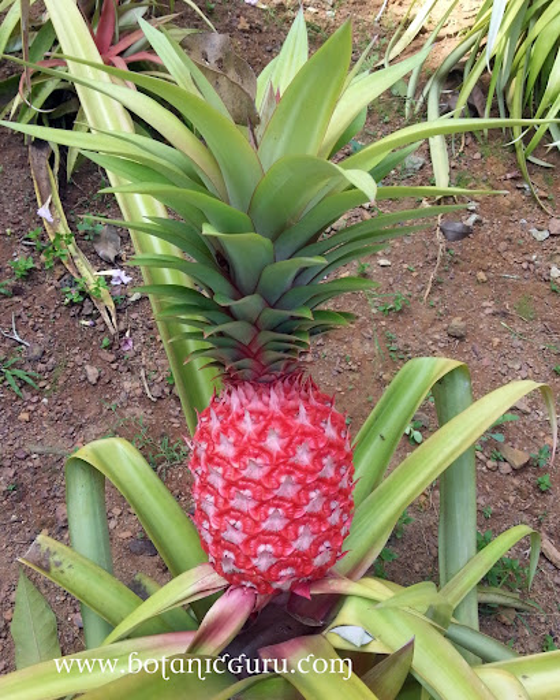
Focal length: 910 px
Let me know the depth of the pineapple at [260, 279]. I need it in inches.
Answer:
23.5
is the pineapple leaf at [156, 111] nearer to camera compared to the long strap-shaped leaf at [426, 472]
Answer:
yes
Say the depth of the red pineapple fruit at [272, 483]. I need it in inches.
Answer:
23.7
I'd like the distance from the camera to the leaf with red tip at [172, 598]. I need it in inches.
Answer:
24.8
Looking at this photo, what's the depth of the point at [252, 183] (inches)?
Answer:
22.6
